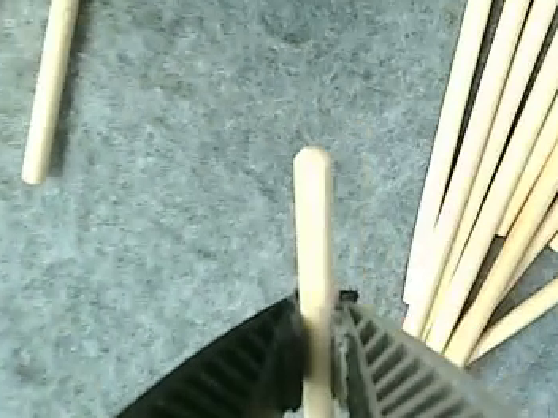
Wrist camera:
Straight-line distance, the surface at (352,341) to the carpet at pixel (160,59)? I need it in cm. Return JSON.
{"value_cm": 9.2}
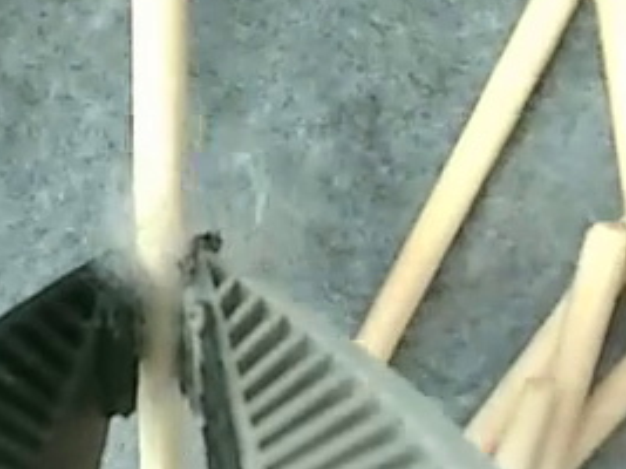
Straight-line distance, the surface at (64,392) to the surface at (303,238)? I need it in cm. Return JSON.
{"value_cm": 5.6}
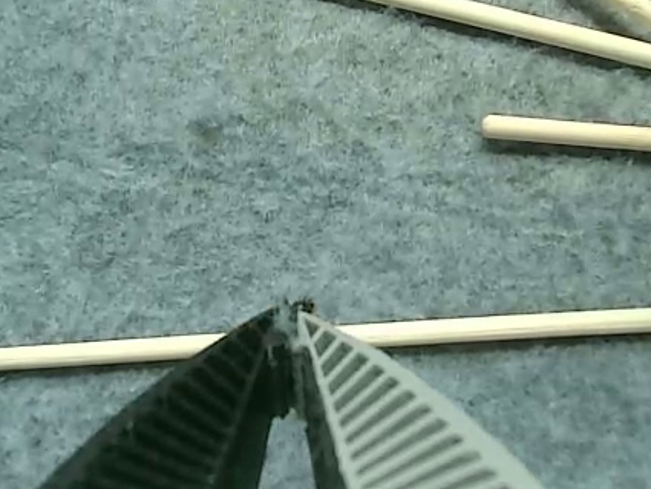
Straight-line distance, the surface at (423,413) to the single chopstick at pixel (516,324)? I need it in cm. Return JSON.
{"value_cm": 7.4}
